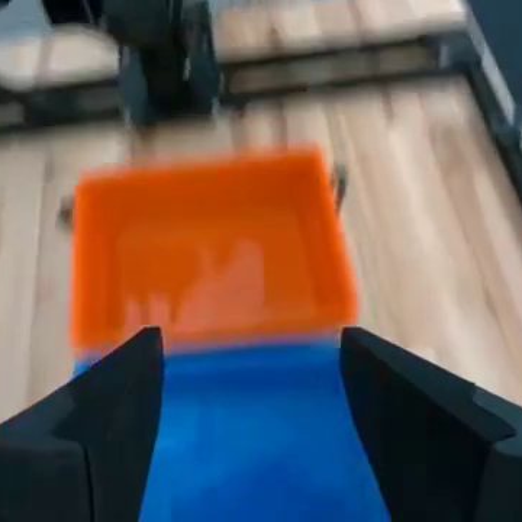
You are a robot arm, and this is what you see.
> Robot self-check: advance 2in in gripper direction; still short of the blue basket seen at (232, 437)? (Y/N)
Y.
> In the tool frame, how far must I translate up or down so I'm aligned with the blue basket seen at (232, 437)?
5.5in down.
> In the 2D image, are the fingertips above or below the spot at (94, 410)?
Above.
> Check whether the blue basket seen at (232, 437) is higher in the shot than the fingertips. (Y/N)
N.
